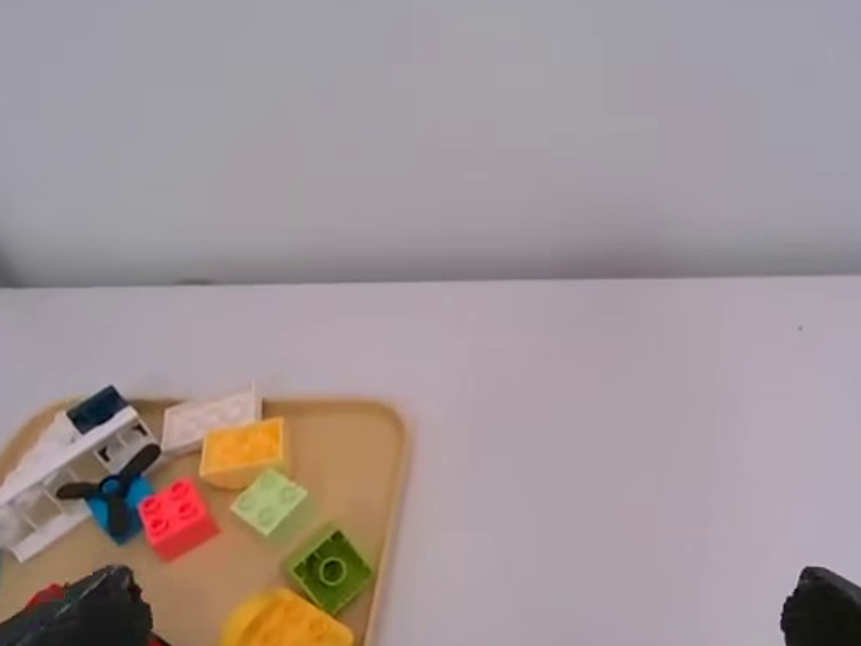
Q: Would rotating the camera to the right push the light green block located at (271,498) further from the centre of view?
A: Yes
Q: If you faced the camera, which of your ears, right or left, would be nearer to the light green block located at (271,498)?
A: Right
